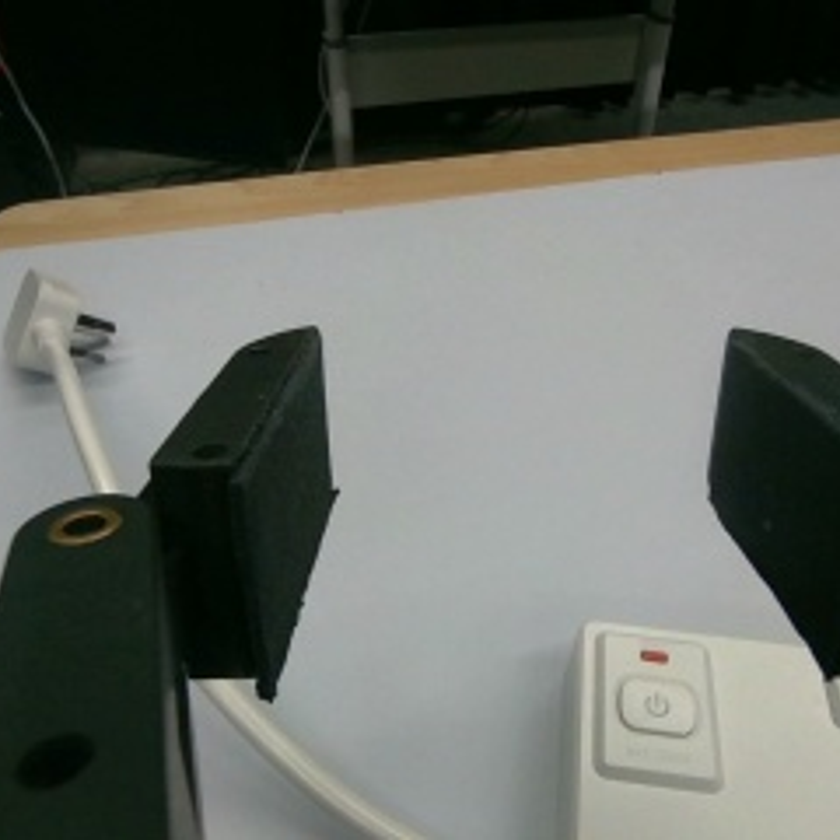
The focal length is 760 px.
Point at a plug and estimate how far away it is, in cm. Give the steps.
Location: (50, 323)
Edge pixels: (42, 373), (74, 292)
Span in pixels = √((74 - 42)² + (373 - 292)²) = 87 px
True span ≈ 3.6 cm
Distance = focal length × true span / span in pixels = 760 × 3.6 / 87 = 31.4 cm
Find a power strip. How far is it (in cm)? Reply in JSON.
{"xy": [719, 743], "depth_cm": 18.6}
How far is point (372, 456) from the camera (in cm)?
29.0
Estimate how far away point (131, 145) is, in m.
1.887
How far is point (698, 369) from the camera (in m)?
0.336
